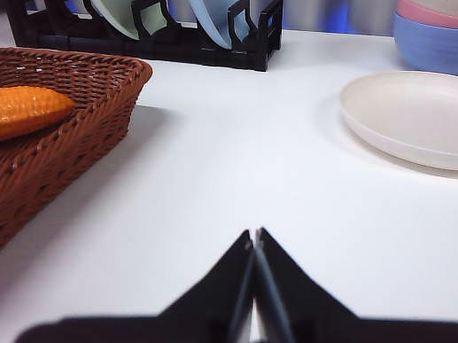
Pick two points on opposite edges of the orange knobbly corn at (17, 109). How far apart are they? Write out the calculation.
Real size ~ 4.4 cm
Endpoints: (15, 87), (21, 136)
Size in pixels = sqrt((21 - 15)**2 + (136 - 87)**2) = 49 px
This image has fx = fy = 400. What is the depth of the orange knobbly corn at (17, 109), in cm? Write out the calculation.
Distance = focal length * real size / size in pixels = 400 * 4.4 / 49 = 35.9 cm
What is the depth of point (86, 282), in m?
0.251
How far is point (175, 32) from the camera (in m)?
0.662
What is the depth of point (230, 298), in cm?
8.6
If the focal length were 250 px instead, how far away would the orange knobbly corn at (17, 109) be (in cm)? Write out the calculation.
Distance = focal length * real size / size in pixels = 250 * 4.4 / 49 = 22.4 cm
